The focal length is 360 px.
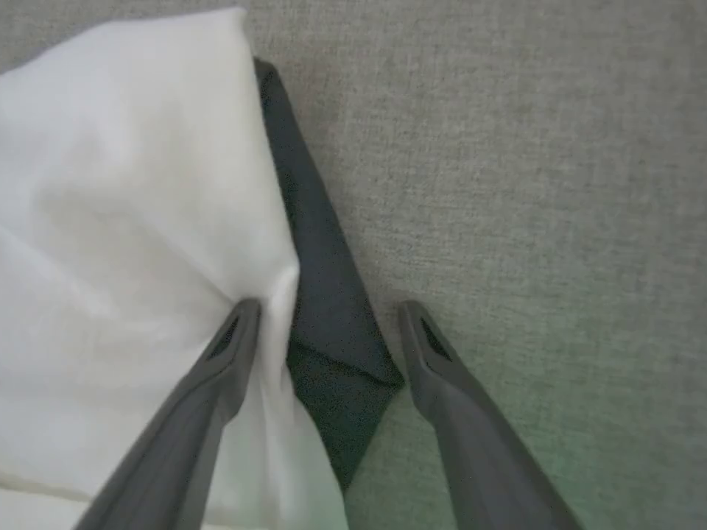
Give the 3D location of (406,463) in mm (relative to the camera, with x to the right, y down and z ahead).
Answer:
(14, 51, 95)

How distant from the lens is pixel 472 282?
0.305 feet

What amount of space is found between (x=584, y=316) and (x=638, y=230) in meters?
0.02

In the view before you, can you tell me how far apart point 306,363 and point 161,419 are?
0.04 metres

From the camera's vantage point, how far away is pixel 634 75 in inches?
3.61

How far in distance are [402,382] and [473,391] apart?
26 mm

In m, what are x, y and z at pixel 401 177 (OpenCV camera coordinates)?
(0.013, -0.023, 0.097)

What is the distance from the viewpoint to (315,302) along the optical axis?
101 millimetres

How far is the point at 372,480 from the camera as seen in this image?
97mm

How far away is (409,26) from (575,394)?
0.343 ft

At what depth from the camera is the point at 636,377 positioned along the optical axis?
0.286 feet

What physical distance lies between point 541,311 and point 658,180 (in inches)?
1.63

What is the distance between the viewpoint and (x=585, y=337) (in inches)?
3.50

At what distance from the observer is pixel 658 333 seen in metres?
0.09

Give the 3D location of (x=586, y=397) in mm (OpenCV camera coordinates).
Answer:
(55, 31, 89)

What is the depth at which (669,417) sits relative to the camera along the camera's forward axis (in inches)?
3.38

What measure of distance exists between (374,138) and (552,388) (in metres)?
0.08

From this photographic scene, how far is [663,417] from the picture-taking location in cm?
8.6
